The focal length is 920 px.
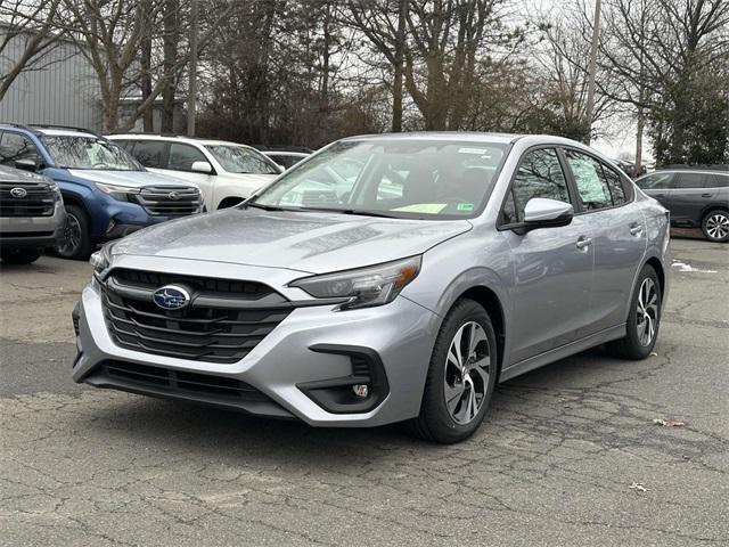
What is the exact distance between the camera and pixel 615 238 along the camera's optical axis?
20.9ft

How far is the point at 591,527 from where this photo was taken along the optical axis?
3.72m

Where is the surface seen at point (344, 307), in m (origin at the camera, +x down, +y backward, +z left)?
(0.15, -4.14, 0.09)

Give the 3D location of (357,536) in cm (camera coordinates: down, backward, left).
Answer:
(100, -350, 3)

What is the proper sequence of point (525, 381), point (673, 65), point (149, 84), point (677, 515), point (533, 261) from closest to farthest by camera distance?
point (677, 515), point (533, 261), point (525, 381), point (149, 84), point (673, 65)

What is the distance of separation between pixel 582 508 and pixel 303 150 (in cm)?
1895

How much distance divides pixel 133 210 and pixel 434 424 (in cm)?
828

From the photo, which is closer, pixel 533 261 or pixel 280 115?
pixel 533 261

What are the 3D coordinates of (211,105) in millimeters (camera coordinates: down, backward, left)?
(-5775, -31688, 5266)

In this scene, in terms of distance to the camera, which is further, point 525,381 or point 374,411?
point 525,381

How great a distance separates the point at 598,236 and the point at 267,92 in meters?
26.7

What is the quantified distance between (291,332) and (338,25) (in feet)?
95.9

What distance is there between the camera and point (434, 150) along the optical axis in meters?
5.74

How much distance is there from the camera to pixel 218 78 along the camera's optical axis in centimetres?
3130

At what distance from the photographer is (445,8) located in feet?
109

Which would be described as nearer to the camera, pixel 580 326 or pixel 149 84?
pixel 580 326

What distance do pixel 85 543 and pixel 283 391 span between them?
1065mm

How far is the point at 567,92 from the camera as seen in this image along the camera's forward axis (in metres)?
33.8

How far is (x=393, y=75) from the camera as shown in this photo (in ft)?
107

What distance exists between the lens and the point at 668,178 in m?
21.5

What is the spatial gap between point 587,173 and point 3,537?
4.55 meters

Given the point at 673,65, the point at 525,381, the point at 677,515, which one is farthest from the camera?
the point at 673,65

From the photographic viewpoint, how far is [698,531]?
12.2 ft
